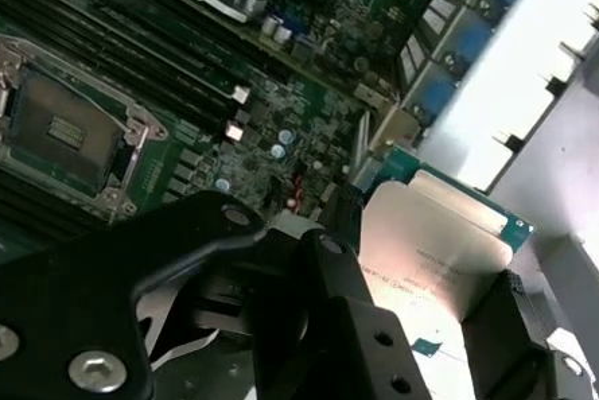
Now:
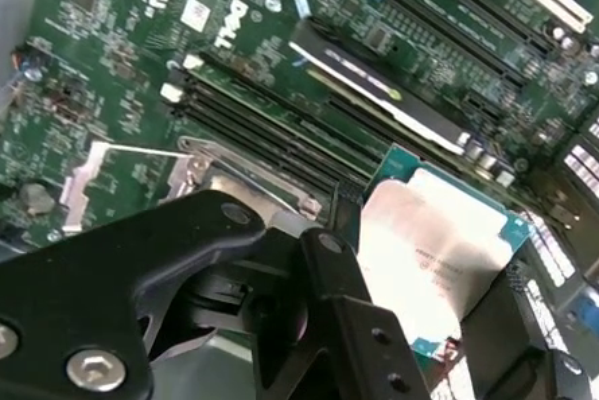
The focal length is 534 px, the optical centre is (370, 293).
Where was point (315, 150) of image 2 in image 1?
[133, 47]
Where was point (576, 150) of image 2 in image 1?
[410, 39]
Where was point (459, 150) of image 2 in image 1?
[240, 16]
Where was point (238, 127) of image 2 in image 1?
[46, 20]
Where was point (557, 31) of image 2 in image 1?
out of view
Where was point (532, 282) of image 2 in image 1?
hidden
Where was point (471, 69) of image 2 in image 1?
out of view
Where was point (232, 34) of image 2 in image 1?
out of view
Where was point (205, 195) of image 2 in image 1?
on the gripper
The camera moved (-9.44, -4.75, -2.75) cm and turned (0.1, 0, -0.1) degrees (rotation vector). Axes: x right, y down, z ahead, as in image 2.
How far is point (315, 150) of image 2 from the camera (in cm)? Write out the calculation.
Match in image 1: (133, 47)
Lens distortion: small
With the camera's turn undone = (133, 47) rotated by (-0.1, 0, 0.1) degrees = (134, 48)
Shift in x = 134 − 315 = -181 px
Pixels from centre = 134 − 370 = -236 px
Depth = (focal length × move right − pixels from centre × move ahead) ÷ shift = (534 × (-9.44) − (-236) × (-2.75)) ÷ (-181) = (-5040.96 − 649) ÷ (-181) = -5689.96 ÷ (-181) = 31.4 cm
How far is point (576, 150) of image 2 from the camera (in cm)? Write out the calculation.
Match in image 1: (410, 39)
Lens distortion: small
With the camera's turn undone = (410, 39) rotated by (-0.1, 0, 0.1) degrees = (410, 40)
Shift in x = 410 − 576 = -166 px
Pixels from centre = 410 − 370 = 40 px
Depth = (focal length × move right − pixels from centre × move ahead) ÷ shift = (534 × (-9.44) − 40 × (-2.75)) ÷ (-166) = (-5040.96 − (-110)) ÷ (-166) = -4930.96 ÷ (-166) = 29.7 cm
